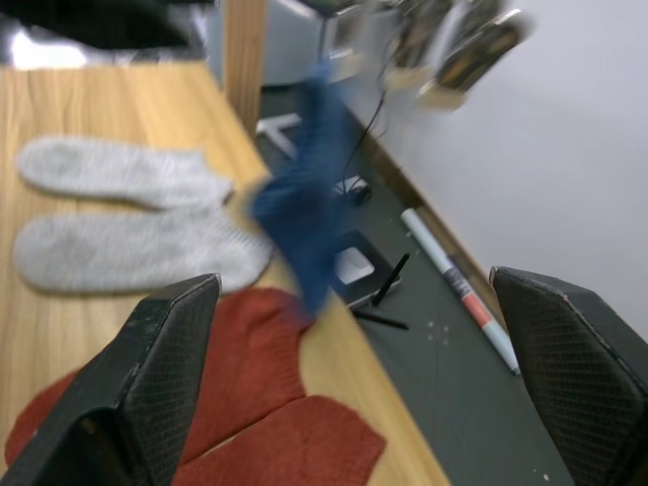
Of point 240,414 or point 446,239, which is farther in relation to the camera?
point 446,239

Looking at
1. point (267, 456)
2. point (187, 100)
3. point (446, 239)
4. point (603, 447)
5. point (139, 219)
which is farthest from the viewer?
point (446, 239)

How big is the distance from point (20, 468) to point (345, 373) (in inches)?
9.21

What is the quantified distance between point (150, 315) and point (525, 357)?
0.264 ft

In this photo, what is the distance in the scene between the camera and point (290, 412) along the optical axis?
245 mm

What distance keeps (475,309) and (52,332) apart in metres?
1.120

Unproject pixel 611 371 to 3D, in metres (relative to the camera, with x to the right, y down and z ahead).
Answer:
(0.045, 0.020, 0.062)

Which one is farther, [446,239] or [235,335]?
[446,239]

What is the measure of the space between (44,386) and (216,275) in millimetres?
199

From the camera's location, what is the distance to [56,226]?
29.2cm

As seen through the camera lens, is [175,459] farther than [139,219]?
No

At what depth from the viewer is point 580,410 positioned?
70 millimetres

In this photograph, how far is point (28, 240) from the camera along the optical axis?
11.29 inches

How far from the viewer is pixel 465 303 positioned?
3.942 feet

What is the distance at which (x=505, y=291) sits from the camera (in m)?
0.099

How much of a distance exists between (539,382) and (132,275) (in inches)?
10.69

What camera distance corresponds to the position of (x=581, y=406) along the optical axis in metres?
0.069

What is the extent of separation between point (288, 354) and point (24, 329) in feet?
0.551

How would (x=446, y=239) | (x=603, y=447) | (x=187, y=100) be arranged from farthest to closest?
(x=446, y=239)
(x=187, y=100)
(x=603, y=447)

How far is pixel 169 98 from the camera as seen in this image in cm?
45.1

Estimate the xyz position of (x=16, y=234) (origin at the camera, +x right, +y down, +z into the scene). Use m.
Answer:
(-0.232, -0.006, 0.292)

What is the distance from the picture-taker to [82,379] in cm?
6.1

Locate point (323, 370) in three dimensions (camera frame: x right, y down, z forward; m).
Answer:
(-0.002, 0.087, 0.270)
